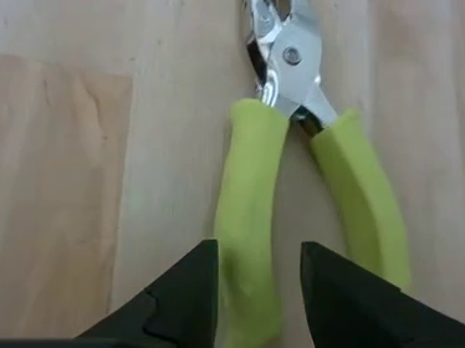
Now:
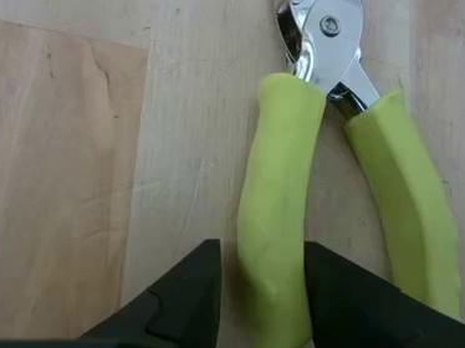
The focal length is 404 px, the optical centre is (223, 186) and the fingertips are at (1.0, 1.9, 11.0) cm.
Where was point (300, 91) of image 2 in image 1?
[265, 114]
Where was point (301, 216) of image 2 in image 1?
[268, 223]
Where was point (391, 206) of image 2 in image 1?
[350, 212]
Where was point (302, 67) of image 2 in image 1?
[268, 92]
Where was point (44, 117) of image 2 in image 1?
[41, 139]
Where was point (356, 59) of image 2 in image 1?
[316, 83]
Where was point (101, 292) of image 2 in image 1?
[93, 296]
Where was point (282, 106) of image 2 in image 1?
[251, 127]
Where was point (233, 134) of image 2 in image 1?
[209, 152]
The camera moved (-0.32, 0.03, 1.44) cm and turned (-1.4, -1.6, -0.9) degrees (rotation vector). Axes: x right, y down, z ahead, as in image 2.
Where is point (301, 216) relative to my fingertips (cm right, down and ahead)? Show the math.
In image 1: (268, 223)
Lens distortion: small
Corrected for the turn = (268, 223) rotated by (1.4, 1.6, 0.9) degrees = (279, 214)
Shift in x = 279 - 301 = -22 px
Pixels from centre = 279 - 223 = 56 px
Depth = (focal length · move right - pixels from centre · move ahead) / shift = (404 · (-0.32) - 56 · 1.44) / (-22) = (-129.28 - 80.64) / (-22) = -209.92 / (-22) = 9.5 cm
Right of the camera = (x - centre x) · depth / focal length = (301 - 223) · 9.5 / 404 = 1.8 cm
Down from the camera = (y - centre y) · depth / focal length = (216 - 186) · 9.5 / 404 = 0.7 cm
Offset = (right, down, depth) - fingertips = (1.8, 0.7, 9.5) - (1.0, 1.9, 11.0) = (0.8, -1.2, -1.5) cm
Would closing now pinch that exact spot? maybe
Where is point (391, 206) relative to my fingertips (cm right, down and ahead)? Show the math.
In image 1: (350, 212)
Lens distortion: small
Corrected for the turn = (350, 212) rotated by (1.4, 1.6, 0.9) degrees = (362, 204)
Shift in x = 362 - 391 = -29 px
Pixels from centre = 362 - 223 = 139 px
Depth = (focal length · move right - pixels from centre · move ahead) / shift = (404 · (-0.32) - 139 · 1.44) / (-29) = (-129.28 - 200.16) / (-29) = -329.44 / (-29) = 11.4 cm
Right of the camera = (x - centre x) · depth / focal length = (391 - 223) · 11.4 / 404 = 4.7 cm
Down from the camera = (y - centre y) · depth / focal length = (206 - 186) · 11.4 / 404 = 0.6 cm
Offset = (right, down, depth) - fingertips = (4.7, 0.6, 11.4) - (1.0, 1.9, 11.0) = (3.7, -1.3, 0.4) cm
Would closing now pinch that exact spot? maybe
